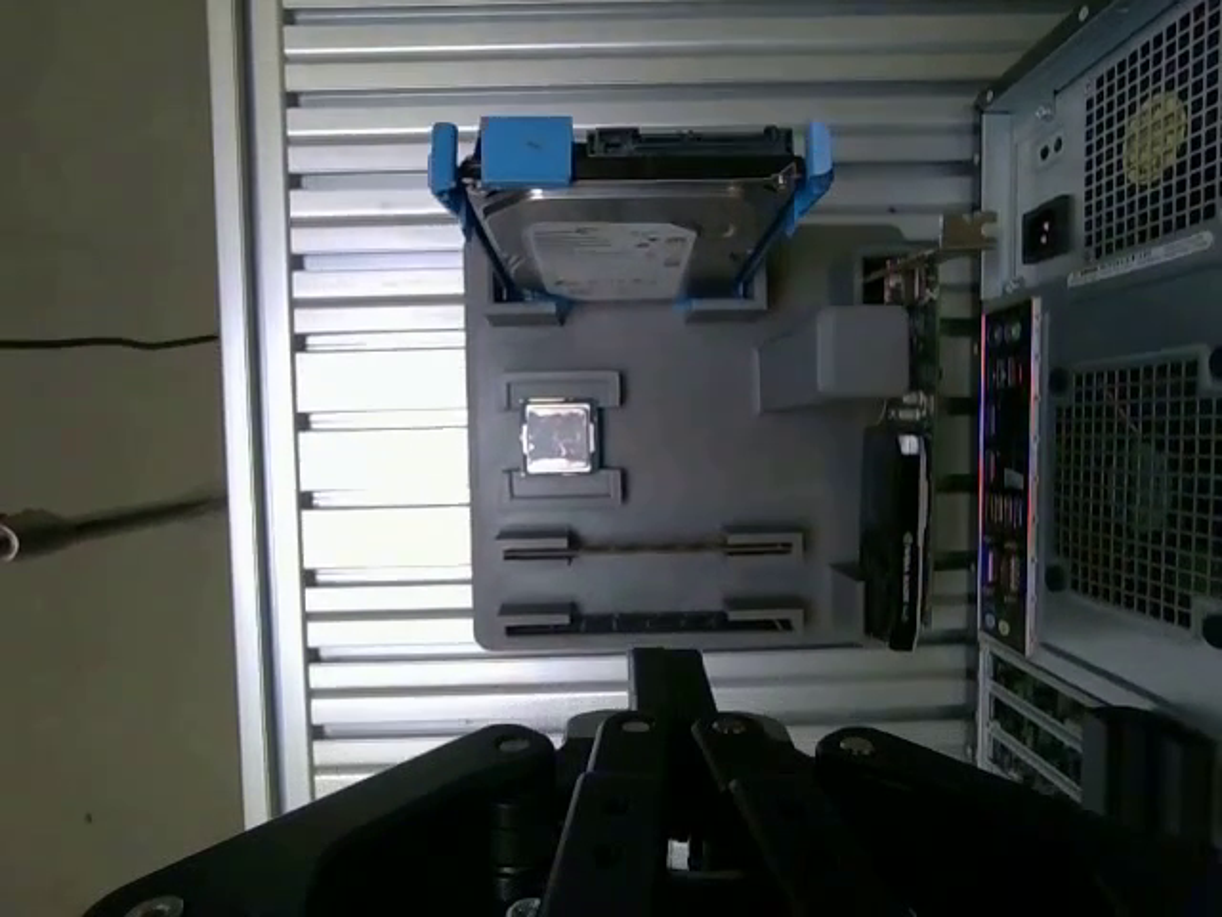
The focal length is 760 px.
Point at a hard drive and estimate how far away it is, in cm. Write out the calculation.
Location: (625, 214)
Edge pixels: (451, 210), (808, 210)
Size in pixels = 808 - 451 = 357 px
True size: about 11.3 cm
Depth = focal length * true size / size in pixels = 760 * 11.3 / 357 = 24.1 cm
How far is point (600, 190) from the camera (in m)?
0.223
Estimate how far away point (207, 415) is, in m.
1.163
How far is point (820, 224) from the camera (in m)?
0.370
